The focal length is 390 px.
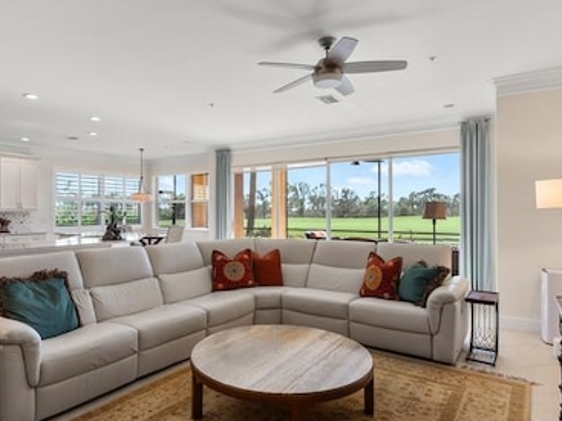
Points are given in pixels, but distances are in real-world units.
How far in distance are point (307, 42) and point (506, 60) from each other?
1892 mm

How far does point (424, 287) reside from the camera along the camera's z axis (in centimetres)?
363

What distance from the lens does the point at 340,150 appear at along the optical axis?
6.92 metres

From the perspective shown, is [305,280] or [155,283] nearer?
[155,283]

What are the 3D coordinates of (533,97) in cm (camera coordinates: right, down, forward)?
(252, -114, 418)

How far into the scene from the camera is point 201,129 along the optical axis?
6393 mm

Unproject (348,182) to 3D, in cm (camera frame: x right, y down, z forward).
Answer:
(115, -48, 703)

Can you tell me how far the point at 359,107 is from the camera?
5264 mm

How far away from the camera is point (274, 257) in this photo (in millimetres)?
4606

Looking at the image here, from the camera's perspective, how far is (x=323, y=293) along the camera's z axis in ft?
13.6

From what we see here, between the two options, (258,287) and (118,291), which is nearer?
(118,291)

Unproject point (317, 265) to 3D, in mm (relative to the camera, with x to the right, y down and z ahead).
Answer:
(408, 649, 4632)

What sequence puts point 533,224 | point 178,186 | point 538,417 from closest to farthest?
point 538,417 < point 533,224 < point 178,186

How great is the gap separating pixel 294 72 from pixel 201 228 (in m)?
5.92

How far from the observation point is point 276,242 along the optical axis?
16.4 feet

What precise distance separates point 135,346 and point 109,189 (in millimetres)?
7247

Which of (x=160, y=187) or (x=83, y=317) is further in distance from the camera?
(x=160, y=187)

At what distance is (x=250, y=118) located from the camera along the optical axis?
5714mm

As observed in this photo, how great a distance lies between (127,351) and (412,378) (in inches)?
84.8

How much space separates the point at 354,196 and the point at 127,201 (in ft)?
19.0

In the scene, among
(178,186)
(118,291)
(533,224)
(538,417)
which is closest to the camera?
(538,417)

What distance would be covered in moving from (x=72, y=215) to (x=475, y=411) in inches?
327

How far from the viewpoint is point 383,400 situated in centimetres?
271
